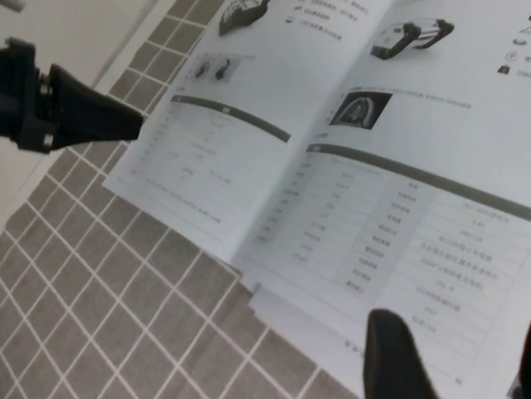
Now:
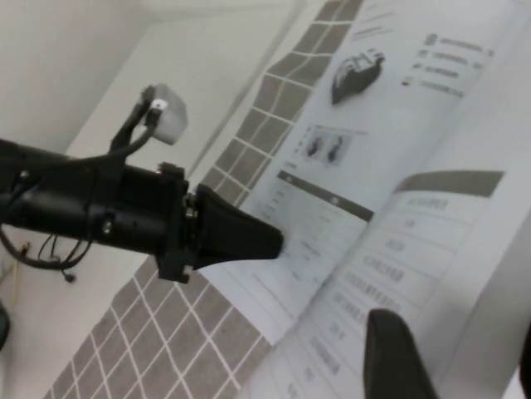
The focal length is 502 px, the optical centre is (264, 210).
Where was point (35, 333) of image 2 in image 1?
out of view
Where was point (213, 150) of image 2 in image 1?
[105, 79]
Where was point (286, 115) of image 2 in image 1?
[180, 49]
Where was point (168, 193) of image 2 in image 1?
moved
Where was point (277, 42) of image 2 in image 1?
out of view
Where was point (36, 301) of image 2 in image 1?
out of view
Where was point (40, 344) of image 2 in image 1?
out of view
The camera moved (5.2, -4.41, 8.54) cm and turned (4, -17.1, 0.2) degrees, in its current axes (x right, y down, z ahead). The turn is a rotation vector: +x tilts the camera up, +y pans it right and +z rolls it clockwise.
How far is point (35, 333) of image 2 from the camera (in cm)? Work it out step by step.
In image 1: out of view, so can't triangulate
Depth ≈ 71.7 cm
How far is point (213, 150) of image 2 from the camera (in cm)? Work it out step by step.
In image 1: (105, 79)
Lens distortion: small
Corrected for the turn = (105, 79) rotated by (-4, 17.1, -0.2) degrees = (261, 121)
Disparity in x = 261 - 213 = 48 px
Pixels from centre = 261 - 264 = -3 px
Depth = (focal length × move right - pixels from centre × move ahead) / disparity = (502 × 5.2 - (-3) × 8.54) / 48 = (2610.4 - (-25.62)) / 48 = 2636.02 / 48 = 54.9 cm
